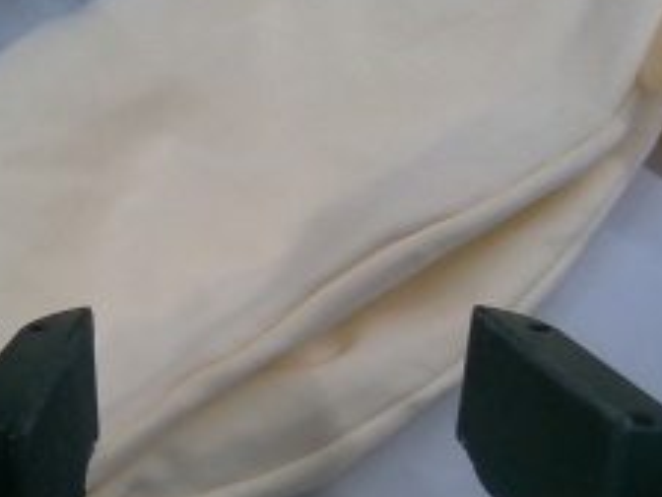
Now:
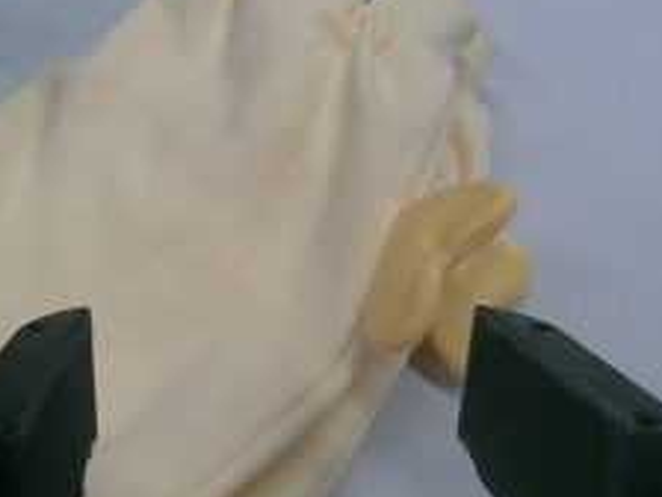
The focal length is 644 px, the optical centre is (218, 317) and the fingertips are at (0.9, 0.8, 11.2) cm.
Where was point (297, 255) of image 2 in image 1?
[566, 38]
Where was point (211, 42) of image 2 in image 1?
out of view
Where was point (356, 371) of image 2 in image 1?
[632, 122]
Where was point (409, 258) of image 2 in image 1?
out of view
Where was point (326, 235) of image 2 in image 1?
[596, 21]
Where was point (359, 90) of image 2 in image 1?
out of view
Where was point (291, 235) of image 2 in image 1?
[559, 22]
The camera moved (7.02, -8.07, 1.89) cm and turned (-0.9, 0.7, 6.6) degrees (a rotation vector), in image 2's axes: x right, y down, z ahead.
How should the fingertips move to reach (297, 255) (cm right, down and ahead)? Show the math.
Same point in image 1: (566, 38)
Lens distortion: small
Without the rotation = (566, 38) rotated by (0.9, -0.7, -6.6) degrees = (524, -10)
Disparity in y = -10 − 255 = -265 px
Pixels from centre = -10 − 317 = -327 px
Depth = (focal length × move down − pixels from centre × move ahead) / disparity = (644 × (-8.07) − (-327) × 1.89) / (-265) = (-5197.08 − (-618.03)) / (-265) = -4579.05 / (-265) = 17.3 cm
Right of the camera = (x − centre x) × depth / focal length = (297 − 218) × 17.3 / 644 = 2.1 cm
Down from the camera = (y − centre y) × depth / focal length = (255 − 317) × 17.3 / 644 = -1.7 cm
From the fingertips = (right, down, depth) − fingertips = (2.1, -1.7, 17.3) − (0.9, 0.8, 11.2) = (1.2, -2.5, 6.1) cm
Would closing now pinch that exact spot? no
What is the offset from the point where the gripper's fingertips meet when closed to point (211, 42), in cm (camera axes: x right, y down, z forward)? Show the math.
Same point in image 1: out of view, so can't triangulate
Estimated depth ≈ 20.6 cm
Right of the camera = (x − centre x) × depth / focal length = (211 − 218) × 20.6 / 644 = -0.2 cm
Down from the camera = (y − centre y) × depth / focal length = (42 − 317) × 20.6 / 644 = -8.8 cm
From the fingertips = (right, down, depth) − fingertips = (-0.2, -8.8, 20.6) − (0.9, 0.8, 11.2) = (-1.1, -9.6, 9.4) cm
Would closing now pinch that exact spot? no
